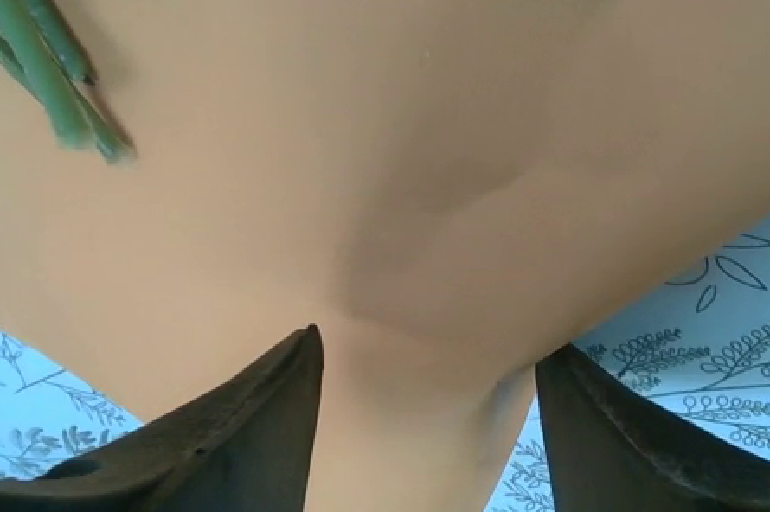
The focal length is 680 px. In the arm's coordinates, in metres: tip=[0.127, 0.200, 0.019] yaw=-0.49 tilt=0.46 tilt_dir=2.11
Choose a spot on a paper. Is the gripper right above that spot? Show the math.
Paper: pixel (445, 101)
Where the gripper would land: (438, 333)
Gap right in the picture ≈ 0.000 m
Gap up in the picture ≈ 0.055 m
Picture right, in the arm's axes = (cos(yaw), sin(yaw)) = (cos(-0.49), sin(-0.49)) = (0.882, -0.471)
Picture up, in the arm's axes = (-sin(yaw), cos(yaw)) = (0.471, 0.882)
Move = gap right · picture right + gap up · picture up = 0.000 · (0.882, -0.471) + 0.055 · (0.471, 0.882) = (0.026, 0.049) m
Goal = tip + move = (0.127, 0.200) + (0.026, 0.049) = (0.153, 0.249) m
Length of the move = √(0.026² + 0.049²) = 0.055 m
Lined up (within 0.02 m)? 0.055 ≥ 0.02, so no
